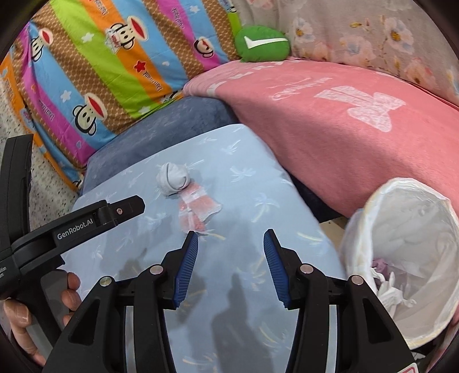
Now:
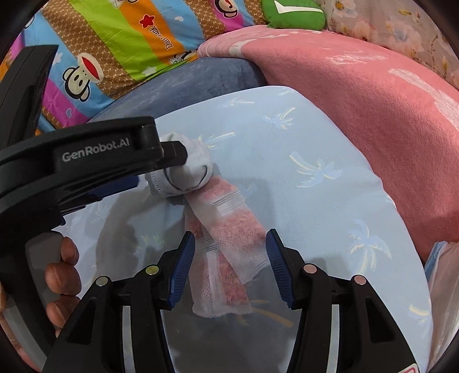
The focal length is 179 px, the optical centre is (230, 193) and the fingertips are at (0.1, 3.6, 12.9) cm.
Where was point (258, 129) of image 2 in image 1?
[217, 156]
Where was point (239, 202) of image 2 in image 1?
[202, 193]
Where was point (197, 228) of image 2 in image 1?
[183, 205]
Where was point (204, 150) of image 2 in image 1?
[184, 169]
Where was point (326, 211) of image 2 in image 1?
[243, 190]
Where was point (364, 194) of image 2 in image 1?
[267, 181]
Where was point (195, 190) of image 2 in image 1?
[182, 189]
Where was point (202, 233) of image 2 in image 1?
[186, 206]
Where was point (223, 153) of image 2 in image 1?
[197, 171]
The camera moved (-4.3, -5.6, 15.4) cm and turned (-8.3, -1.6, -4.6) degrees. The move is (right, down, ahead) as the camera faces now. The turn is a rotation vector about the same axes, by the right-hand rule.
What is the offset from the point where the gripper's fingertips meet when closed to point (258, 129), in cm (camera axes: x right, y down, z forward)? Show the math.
Same point in image 1: (217, 156)
Lens distortion: too large to triangulate
Depth by eye ≈ 19.4 cm
Right of the camera ≈ 3.2 cm
Down from the camera ≈ -7.3 cm
Offset = (right, down, depth) - fingertips = (3.2, -7.3, 19.4) - (0.1, 3.6, 12.9) = (3.1, -10.9, 6.5) cm
If I closed now, would that point be between the fingertips? no
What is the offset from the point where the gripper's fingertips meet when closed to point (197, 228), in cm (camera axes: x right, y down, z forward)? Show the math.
Same point in image 1: (183, 205)
Lens distortion: small
With the camera's turn undone = (183, 205) rotated by (8.3, 1.6, 4.6) degrees = (188, 175)
Disparity in y = 175 - 228 = -53 px
Pixels from centre = 175 - 193 = -18 px
Depth = (focal length * move down - pixels from centre * move ahead) / disparity = (179 * (-5.6) - (-18) * 15.4) / (-53) = (-1002.4 - (-277.2)) / (-53) = -725.2 / (-53) = 13.7 cm
Right of the camera = (x - centre x) * depth / focal length = (197 - 230) * 13.7 / 179 = -2.5 cm
Down from the camera = (y - centre y) * depth / focal length = (228 - 193) * 13.7 / 179 = 2.7 cm
Offset = (right, down, depth) - fingertips = (-2.5, 2.7, 13.7) - (0.1, 3.6, 12.9) = (-2.6, -0.9, 0.8) cm
If I closed now, would that point be between the fingertips? maybe
